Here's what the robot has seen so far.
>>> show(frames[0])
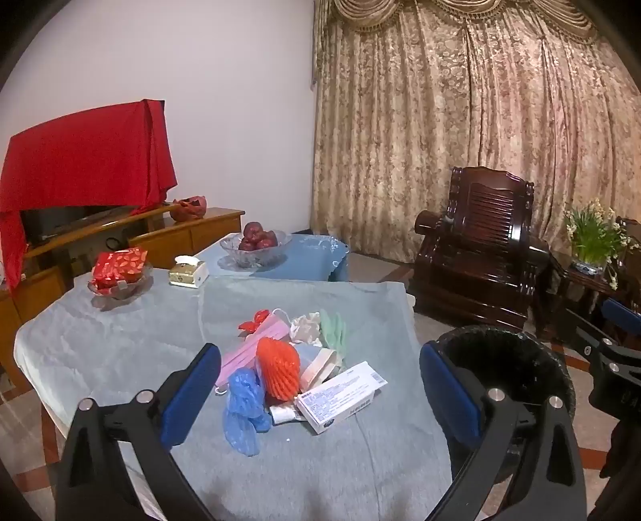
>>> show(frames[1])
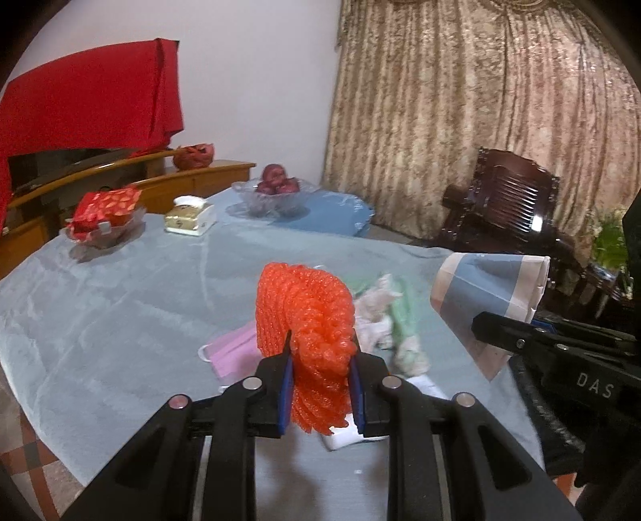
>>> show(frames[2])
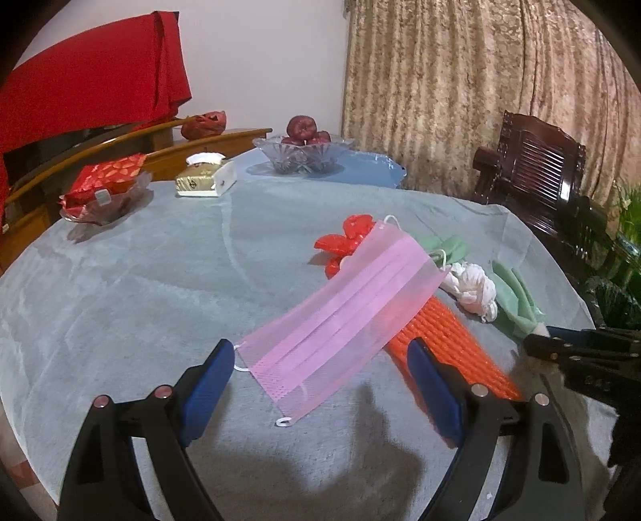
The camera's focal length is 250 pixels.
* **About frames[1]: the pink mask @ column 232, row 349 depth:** 0.25 meters
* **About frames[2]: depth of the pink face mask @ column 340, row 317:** 0.17 meters
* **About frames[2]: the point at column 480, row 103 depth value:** 1.26 meters
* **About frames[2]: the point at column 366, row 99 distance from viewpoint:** 1.89 meters
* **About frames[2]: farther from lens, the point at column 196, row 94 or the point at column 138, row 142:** The point at column 196, row 94
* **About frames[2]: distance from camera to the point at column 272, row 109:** 1.56 meters
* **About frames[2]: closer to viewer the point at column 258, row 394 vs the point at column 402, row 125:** The point at column 258, row 394
